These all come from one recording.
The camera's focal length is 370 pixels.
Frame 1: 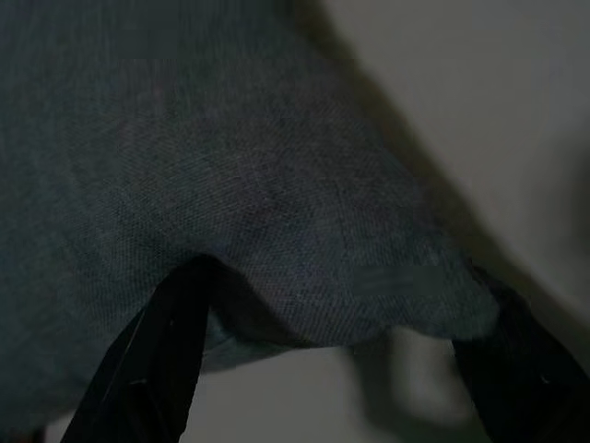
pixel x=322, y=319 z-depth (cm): 8.9
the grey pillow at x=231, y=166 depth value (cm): 8.9
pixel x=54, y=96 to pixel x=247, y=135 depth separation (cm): 2.3
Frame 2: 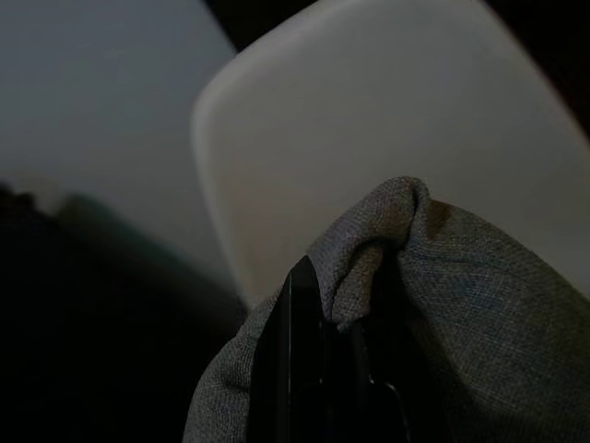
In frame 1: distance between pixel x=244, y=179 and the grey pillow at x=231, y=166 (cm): 0.5
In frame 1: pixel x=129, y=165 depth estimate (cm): 9.8
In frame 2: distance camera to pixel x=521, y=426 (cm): 7.4
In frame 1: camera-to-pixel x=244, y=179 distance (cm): 8.8
